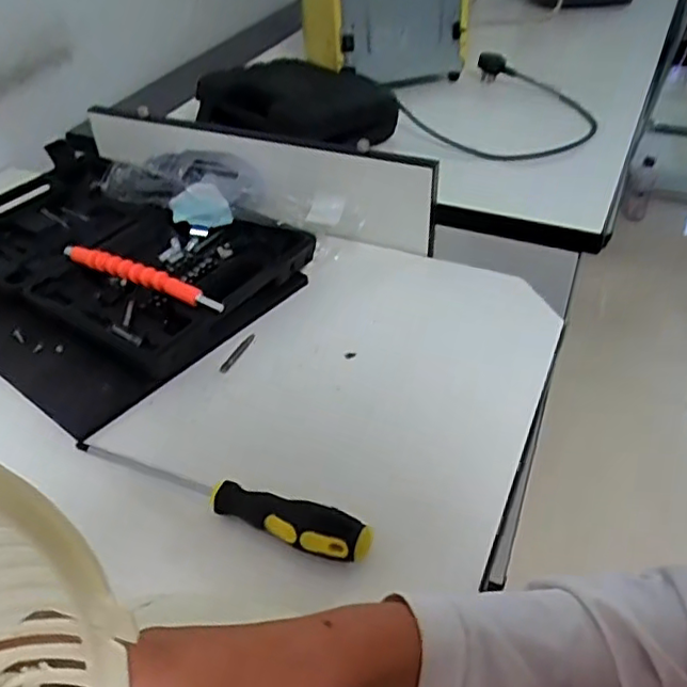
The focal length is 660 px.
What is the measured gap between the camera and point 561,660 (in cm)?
28.3

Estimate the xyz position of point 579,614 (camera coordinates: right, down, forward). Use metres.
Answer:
(0.106, 0.122, 0.296)

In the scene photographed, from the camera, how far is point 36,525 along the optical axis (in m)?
0.16

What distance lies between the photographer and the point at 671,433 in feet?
4.93

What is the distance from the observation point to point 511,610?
29.2cm

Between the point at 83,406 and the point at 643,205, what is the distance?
196.7 cm

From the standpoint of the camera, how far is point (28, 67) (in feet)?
2.66

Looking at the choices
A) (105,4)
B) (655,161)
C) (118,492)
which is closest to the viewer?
(118,492)

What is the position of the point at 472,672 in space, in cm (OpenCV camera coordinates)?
(5.4, 13.8, 27.5)

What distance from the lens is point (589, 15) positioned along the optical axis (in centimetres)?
119.0

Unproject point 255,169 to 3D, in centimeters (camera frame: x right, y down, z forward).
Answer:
(-8.7, -17.2, 64.8)

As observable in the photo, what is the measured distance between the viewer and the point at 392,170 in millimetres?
603

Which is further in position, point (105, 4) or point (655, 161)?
point (655, 161)

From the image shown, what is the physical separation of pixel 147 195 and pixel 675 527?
4.605 feet

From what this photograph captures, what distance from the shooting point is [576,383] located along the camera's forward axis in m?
1.52

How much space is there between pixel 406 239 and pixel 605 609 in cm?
42.2

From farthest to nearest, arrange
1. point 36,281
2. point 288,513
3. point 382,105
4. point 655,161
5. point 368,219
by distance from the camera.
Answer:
1. point 655,161
2. point 382,105
3. point 368,219
4. point 36,281
5. point 288,513

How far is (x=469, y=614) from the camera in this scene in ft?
0.93

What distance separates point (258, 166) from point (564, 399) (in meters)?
1.08

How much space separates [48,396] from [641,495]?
1385mm

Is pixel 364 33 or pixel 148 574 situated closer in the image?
pixel 148 574

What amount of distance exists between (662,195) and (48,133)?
75.59 inches

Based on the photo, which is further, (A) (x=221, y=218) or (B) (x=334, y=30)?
(B) (x=334, y=30)
